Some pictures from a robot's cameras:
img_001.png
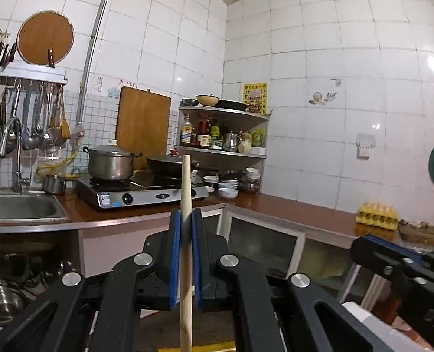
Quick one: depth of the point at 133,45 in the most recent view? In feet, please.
I'd say 4.4 feet.

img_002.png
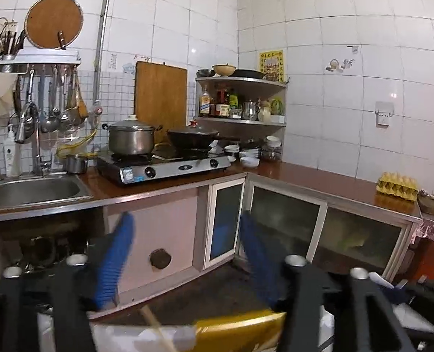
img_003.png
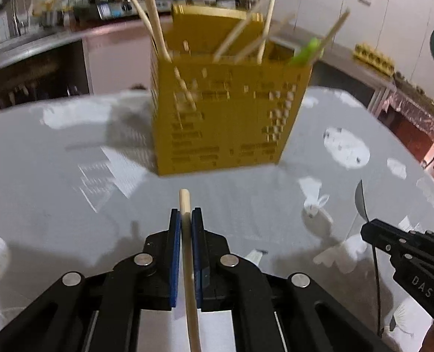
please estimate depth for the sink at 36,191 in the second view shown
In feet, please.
The sink at 36,191 in the second view shown sits about 2.5 feet away.

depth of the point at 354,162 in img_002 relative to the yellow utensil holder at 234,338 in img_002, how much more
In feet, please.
The point at 354,162 in img_002 is farther by 4.3 feet.

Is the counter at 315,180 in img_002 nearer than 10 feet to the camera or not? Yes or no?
Yes

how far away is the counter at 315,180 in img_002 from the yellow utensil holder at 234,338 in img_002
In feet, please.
Looks like 4.4 feet.

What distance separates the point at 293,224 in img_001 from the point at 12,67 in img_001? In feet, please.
Straight line: 5.8 feet.

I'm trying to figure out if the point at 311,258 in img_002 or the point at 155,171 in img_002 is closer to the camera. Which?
Should be the point at 155,171 in img_002.

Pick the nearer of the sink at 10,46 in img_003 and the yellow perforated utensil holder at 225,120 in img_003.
The yellow perforated utensil holder.

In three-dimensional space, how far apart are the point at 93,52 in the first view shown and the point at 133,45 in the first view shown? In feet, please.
Around 1.1 feet, point to point.

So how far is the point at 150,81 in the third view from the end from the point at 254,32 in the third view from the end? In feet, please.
~3.8 feet

